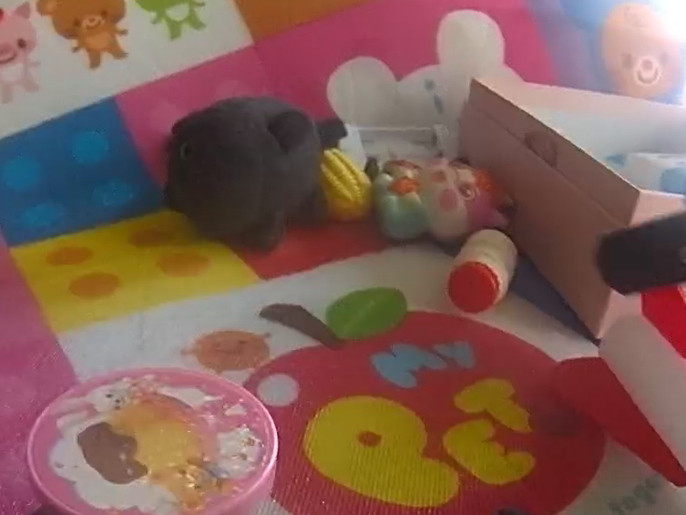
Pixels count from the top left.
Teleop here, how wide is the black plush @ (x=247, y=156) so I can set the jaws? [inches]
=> A grasp on the black plush @ (x=247, y=156) requires a jaw opening of about 3.0 inches.
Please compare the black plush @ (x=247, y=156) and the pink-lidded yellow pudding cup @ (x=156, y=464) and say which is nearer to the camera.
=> Looking at the black plush @ (x=247, y=156) and the pink-lidded yellow pudding cup @ (x=156, y=464), what sits nearer the lens is the pink-lidded yellow pudding cup.
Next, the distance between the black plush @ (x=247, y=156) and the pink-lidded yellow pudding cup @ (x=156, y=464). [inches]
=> The distance separating the black plush @ (x=247, y=156) and the pink-lidded yellow pudding cup @ (x=156, y=464) is roughly 7.7 inches.
